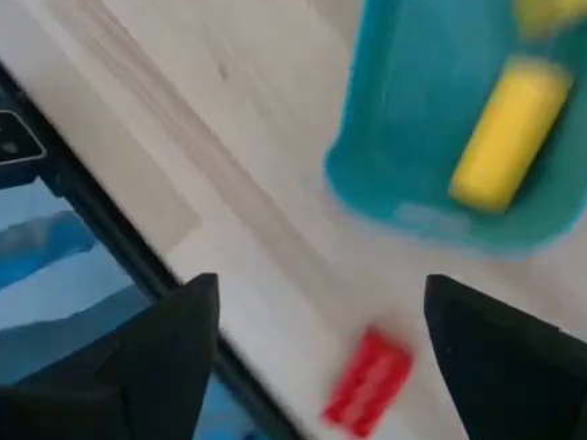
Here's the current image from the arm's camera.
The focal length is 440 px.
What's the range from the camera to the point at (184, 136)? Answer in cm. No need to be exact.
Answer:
Somewhere near 28 cm.
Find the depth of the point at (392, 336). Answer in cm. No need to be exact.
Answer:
Close to 27 cm.
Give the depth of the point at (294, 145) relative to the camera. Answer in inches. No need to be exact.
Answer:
10 in.
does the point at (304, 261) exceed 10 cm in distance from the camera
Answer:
yes
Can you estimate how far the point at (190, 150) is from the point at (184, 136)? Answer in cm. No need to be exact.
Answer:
Straight line: 1 cm.
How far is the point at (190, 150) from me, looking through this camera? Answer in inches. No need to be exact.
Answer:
The depth is 11 in.
